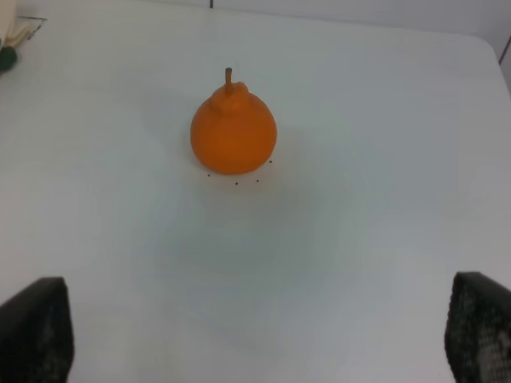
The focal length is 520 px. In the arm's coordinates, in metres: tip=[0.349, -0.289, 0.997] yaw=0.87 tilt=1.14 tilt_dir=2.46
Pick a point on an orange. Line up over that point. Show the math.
Orange: pixel (233, 133)
Going straight down, the gripper lands: below the image
Error right in the image ≈ -0.007 m
Error up in the image ≈ 0.257 m
Image right, in the arm's axes = (cos(yaw), sin(yaw)) = (cos(0.87), sin(0.87)) = (0.645, 0.764)
Image up, in the arm's axes = (-sin(yaw), cos(yaw)) = (-0.764, 0.645)
Move = error right × image right + error up × image up = -0.007 × (0.645, 0.764) + 0.257 × (-0.764, 0.645) = (-0.201, 0.160) m
Goal = tip + move = (0.349, -0.289) + (-0.201, 0.160) = (0.148, -0.129) m
Length of the move = √((-0.201)² + 0.160²) = 0.257 m
Lined up to begin with (within 0.02 m)? 0.257 ≥ 0.02, so no
